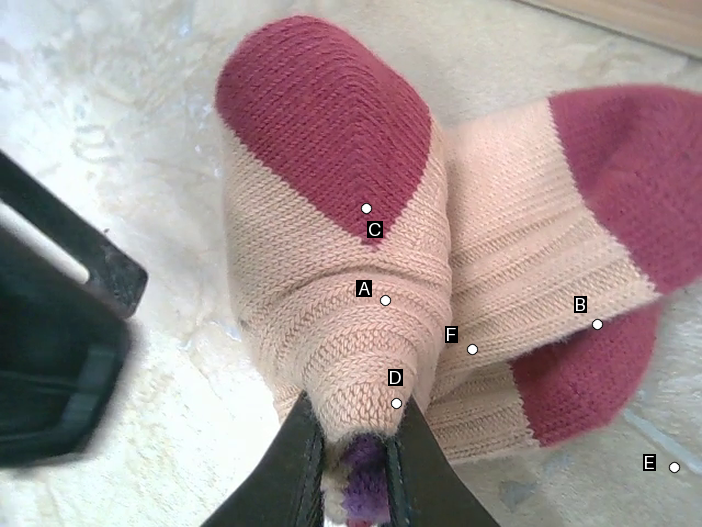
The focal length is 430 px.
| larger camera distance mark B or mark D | mark B |
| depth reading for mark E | 0.09 m |
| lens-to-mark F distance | 0.10 m |
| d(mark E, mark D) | 0.07 m |
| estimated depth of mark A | 0.08 m |
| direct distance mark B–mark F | 0.03 m |
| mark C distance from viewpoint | 0.09 m |
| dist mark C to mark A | 0.02 m |
